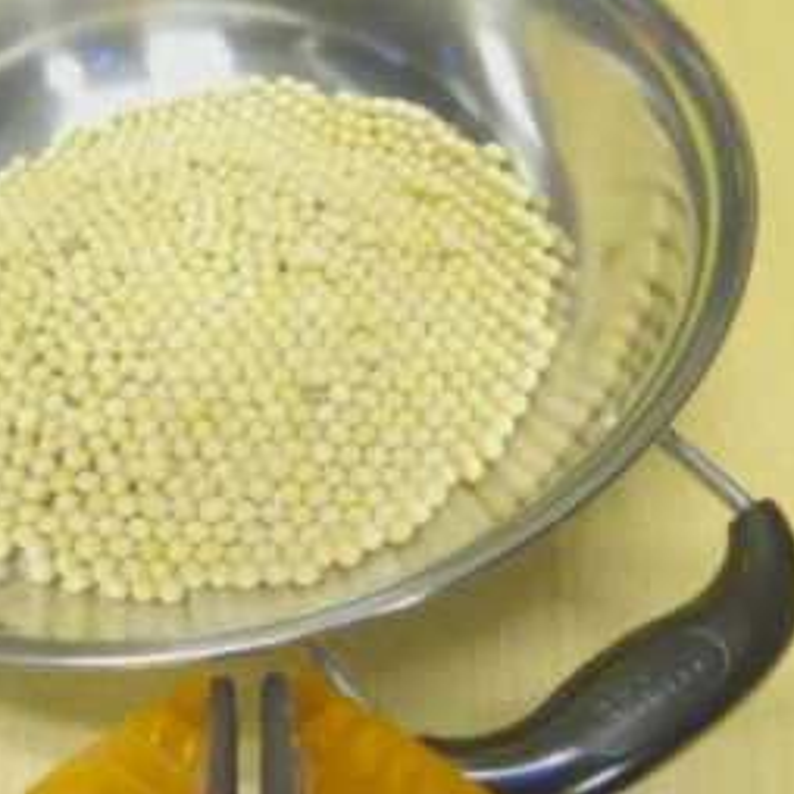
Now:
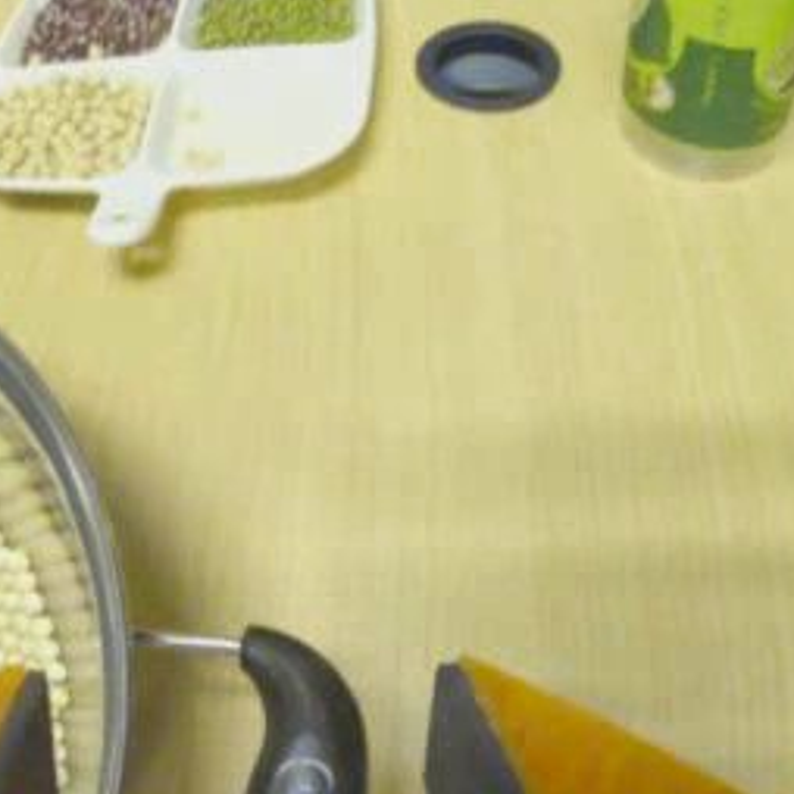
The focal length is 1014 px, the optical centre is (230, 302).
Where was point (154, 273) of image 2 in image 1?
out of view
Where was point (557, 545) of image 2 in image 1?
out of view
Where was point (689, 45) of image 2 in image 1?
out of view
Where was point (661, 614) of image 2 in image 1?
out of view
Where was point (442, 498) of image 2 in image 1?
out of view
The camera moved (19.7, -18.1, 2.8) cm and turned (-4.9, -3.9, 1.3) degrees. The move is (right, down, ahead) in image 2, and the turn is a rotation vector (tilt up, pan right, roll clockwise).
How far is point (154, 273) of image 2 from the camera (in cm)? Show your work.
In image 1: out of view, so can't triangulate
Depth: about 34.8 cm
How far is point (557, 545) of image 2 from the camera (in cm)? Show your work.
In image 1: out of view, so can't triangulate
Depth: about 26.0 cm
